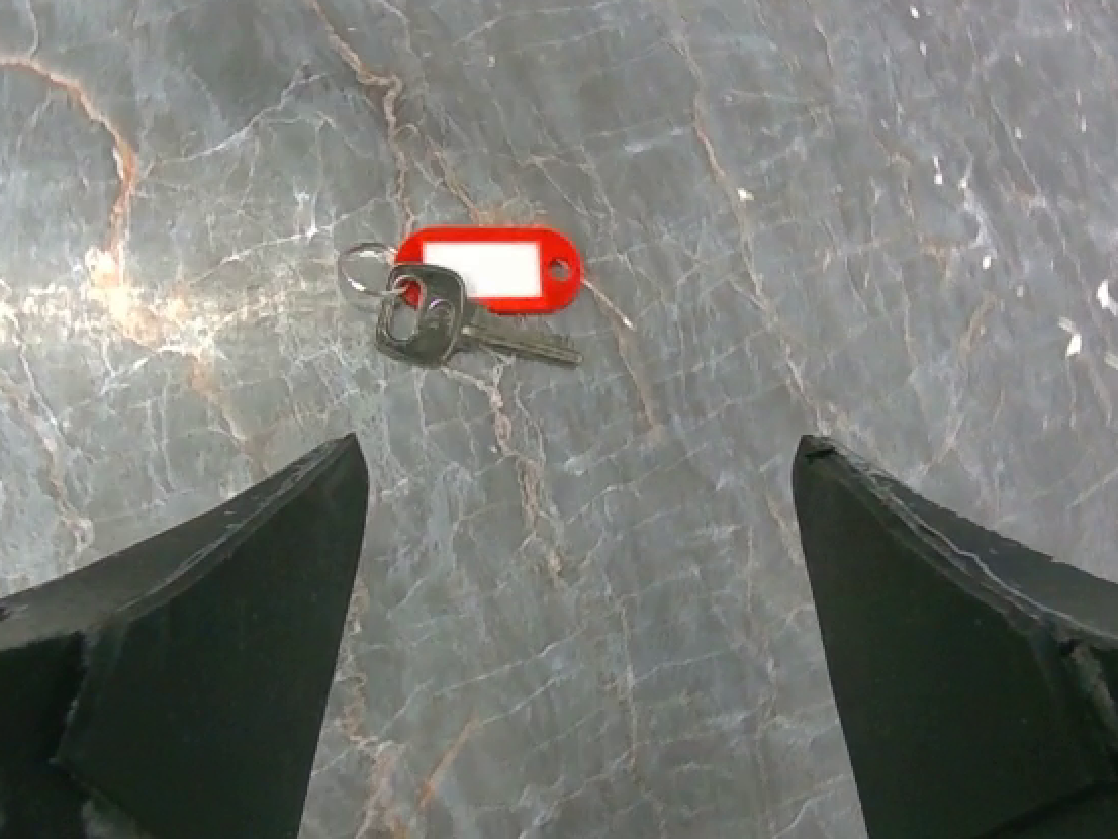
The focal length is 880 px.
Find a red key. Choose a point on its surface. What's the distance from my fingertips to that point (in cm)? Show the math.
Where the fingertips would meet: at (578, 455), depth ≈ 15.0 cm
Red key: at (518, 261), depth ≈ 22.5 cm
Forward = object depth - fingertip depth = 22.5 - 15.0 = 7.5 cm
Right of the fingertips ≈ -1.6 cm
Down from the fingertips ≈ -4.1 cm
Total distance = sqrt(forward^2 + right^2 + down^2) = sqrt(7.5^2 + (-1.6)^2 + (-4.1)^2) = 8.7 cm
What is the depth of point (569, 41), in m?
0.248
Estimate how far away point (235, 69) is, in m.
0.215
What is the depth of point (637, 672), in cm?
21.8
